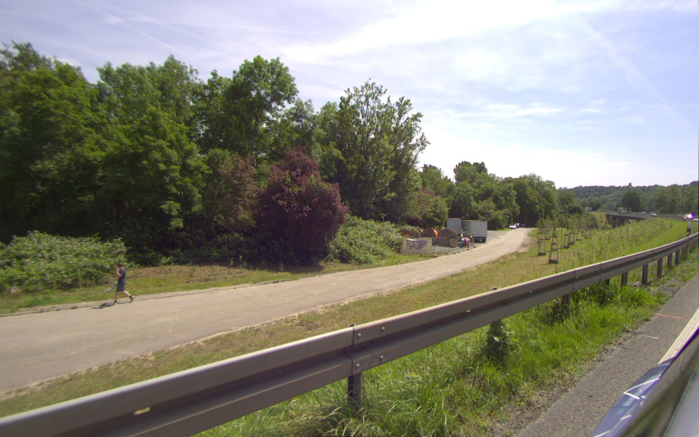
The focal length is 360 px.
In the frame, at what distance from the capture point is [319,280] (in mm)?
22132

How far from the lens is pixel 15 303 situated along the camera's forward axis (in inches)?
592

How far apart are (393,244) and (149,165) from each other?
945 inches

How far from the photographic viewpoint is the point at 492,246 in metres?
48.3

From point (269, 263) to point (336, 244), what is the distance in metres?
6.28

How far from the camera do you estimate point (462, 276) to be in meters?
25.7

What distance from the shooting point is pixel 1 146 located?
2589cm

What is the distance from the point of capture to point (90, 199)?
2558cm

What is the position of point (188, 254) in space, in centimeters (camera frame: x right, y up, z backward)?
(-1125, -274, -2591)

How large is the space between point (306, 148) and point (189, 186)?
10942 mm

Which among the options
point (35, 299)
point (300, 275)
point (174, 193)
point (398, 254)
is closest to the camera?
point (35, 299)

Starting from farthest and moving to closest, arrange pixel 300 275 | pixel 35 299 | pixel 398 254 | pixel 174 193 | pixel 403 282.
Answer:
pixel 398 254, pixel 174 193, pixel 300 275, pixel 403 282, pixel 35 299

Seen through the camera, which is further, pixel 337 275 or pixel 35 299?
pixel 337 275

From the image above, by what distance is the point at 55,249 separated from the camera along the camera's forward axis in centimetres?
1875

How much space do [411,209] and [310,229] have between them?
87.0 feet

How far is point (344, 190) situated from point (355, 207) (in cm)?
238

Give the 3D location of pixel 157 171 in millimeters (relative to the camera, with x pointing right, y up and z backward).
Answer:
(-12241, 2705, -23618)

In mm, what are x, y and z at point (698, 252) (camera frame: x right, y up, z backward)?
(15127, -1558, -15456)

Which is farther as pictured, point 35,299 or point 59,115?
point 59,115

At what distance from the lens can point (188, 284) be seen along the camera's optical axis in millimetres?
19354

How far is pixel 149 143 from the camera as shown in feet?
76.0

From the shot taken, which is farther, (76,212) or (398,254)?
(398,254)

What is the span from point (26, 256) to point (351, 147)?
3284 cm
